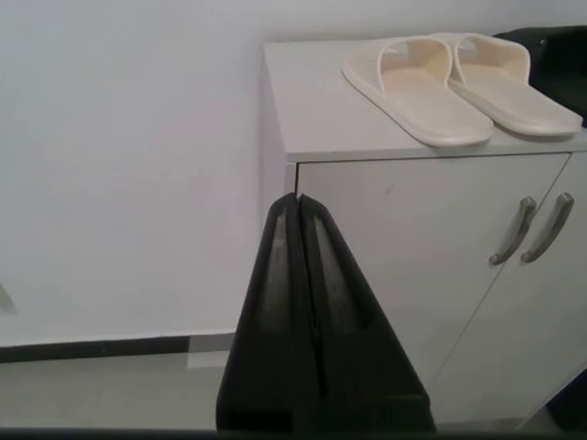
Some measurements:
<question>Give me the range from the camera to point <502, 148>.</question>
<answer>0.397 meters</answer>
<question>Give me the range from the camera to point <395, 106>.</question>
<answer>0.410 meters</answer>
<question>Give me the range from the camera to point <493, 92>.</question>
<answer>0.436 meters</answer>
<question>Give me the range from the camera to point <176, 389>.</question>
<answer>1.001 meters</answer>
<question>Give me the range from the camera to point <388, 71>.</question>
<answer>0.467 meters</answer>
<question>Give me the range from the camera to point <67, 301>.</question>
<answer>0.878 meters</answer>
